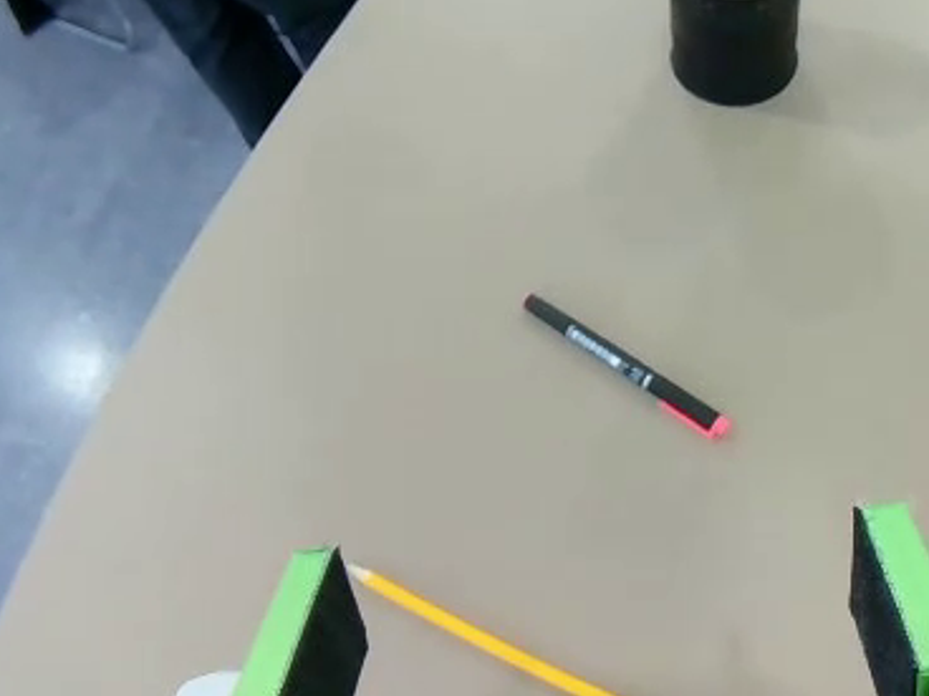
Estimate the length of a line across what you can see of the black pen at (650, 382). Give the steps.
Physical size ≈ 13.4 cm
Endpoints: (525, 299), (725, 432)
Apparent size = √((725 - 525)² + (432 - 299)²) = 240 px
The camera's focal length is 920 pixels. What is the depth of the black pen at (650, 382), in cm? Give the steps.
Depth = focal length · physical size / apparent size = 920 · 13.4 / 240 = 51.4 cm
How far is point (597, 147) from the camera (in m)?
0.562
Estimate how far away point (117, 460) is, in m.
0.513
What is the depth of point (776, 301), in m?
0.505
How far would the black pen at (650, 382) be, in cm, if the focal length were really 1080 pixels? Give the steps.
Depth = focal length · physical size / apparent size = 1080 · 13.4 / 240 = 60.3 cm
